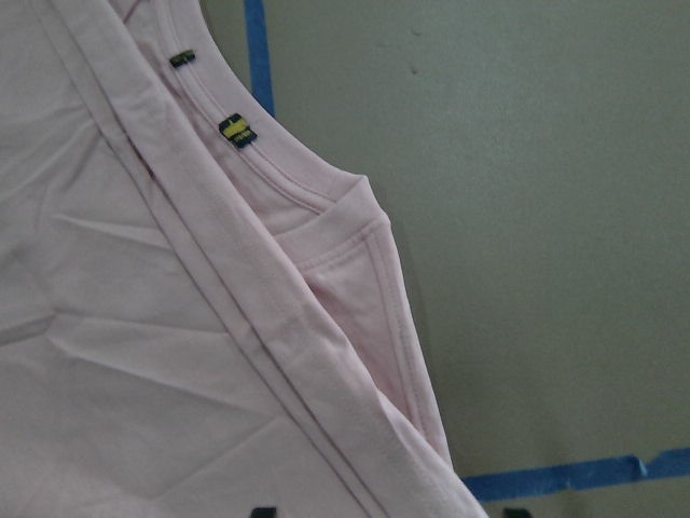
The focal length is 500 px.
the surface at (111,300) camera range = 0.22 meters
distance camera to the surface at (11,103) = 0.25 meters
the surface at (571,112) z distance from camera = 0.23 meters
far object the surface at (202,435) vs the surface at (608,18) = the surface at (608,18)
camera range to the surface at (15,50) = 0.26 meters
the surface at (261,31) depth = 0.25 meters
